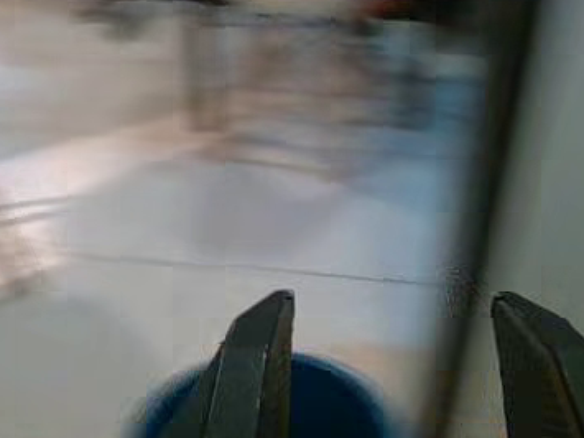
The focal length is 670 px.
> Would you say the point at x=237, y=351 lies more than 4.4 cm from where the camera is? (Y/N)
Y
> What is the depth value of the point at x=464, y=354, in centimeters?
approximately 72.0 cm
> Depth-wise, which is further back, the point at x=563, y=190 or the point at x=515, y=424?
the point at x=563, y=190
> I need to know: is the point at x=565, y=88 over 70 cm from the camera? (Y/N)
N
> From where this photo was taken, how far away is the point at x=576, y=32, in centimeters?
approximately 49.0 cm
